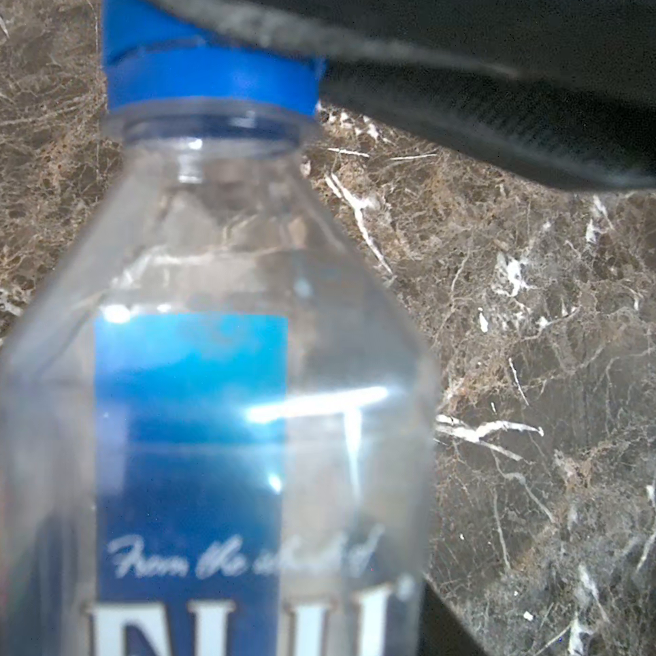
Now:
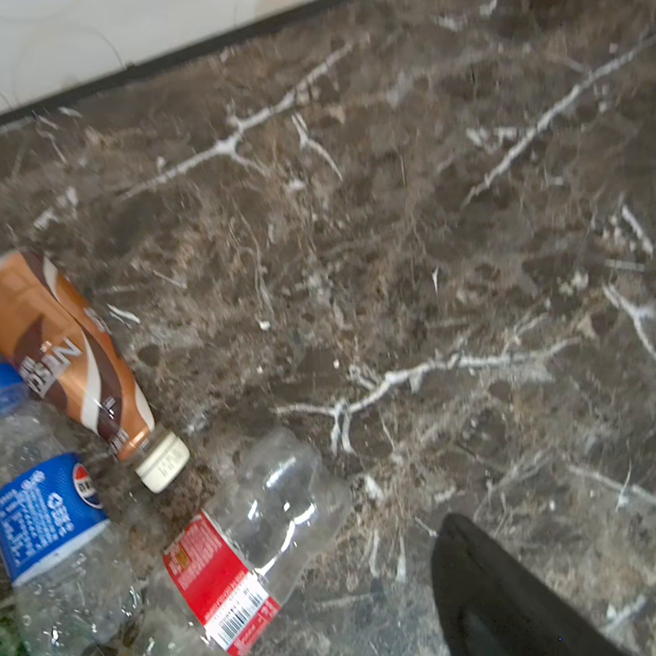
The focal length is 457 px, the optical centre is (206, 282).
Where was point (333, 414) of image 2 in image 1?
out of view
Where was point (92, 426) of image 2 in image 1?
out of view
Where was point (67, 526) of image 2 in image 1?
out of view
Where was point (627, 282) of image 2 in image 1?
[351, 170]
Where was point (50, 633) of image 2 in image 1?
out of view
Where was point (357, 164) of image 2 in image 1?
[33, 17]
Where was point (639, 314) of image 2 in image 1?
[361, 205]
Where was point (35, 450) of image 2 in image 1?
out of view
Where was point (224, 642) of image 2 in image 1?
out of view
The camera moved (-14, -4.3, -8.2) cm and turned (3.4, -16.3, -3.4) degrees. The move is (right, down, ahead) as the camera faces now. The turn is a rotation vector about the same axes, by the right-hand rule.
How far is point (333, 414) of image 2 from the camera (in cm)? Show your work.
Match in image 1: out of view, so can't triangulate
Estimated depth ≈ 31.2 cm
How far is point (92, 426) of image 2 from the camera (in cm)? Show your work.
Match in image 1: out of view, so can't triangulate
Estimated depth ≈ 27.8 cm
